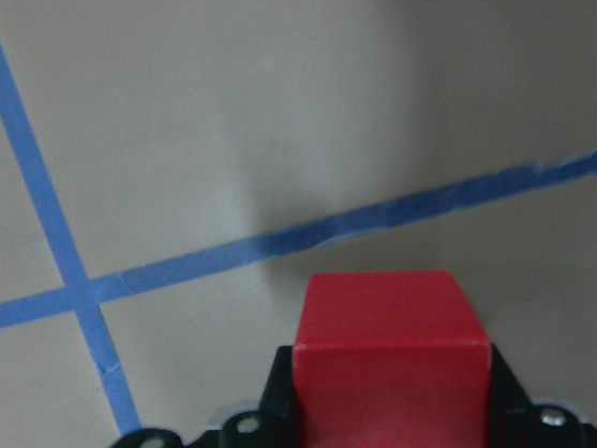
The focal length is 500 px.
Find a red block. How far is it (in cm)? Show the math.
Pixel: (391, 352)
Opposite edges: (294, 359), (490, 359)
Apparent size = 490 - 294 = 196 px
Real size ~ 4.8 cm
Distance from the camera = focal length * real size / apparent size = 500 * 4.8 / 196 = 12.2 cm
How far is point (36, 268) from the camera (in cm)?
19.0
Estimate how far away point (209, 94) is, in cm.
17.5
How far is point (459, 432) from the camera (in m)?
0.124
